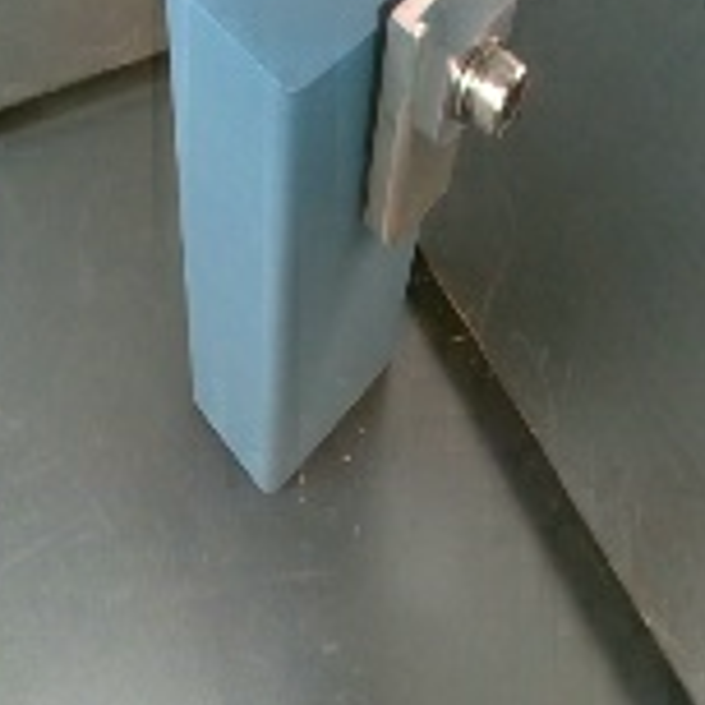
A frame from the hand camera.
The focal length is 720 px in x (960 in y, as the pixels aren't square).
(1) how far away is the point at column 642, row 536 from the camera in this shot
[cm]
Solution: About 16.8 cm from the camera.
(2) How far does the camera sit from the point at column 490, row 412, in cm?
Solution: Its depth is about 20.2 cm.
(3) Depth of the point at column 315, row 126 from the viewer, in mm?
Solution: About 118 mm.
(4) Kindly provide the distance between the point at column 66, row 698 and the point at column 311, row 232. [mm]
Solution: Close to 95 mm.
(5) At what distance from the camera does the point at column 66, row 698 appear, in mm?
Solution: Close to 158 mm.
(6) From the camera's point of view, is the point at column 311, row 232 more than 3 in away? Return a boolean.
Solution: True
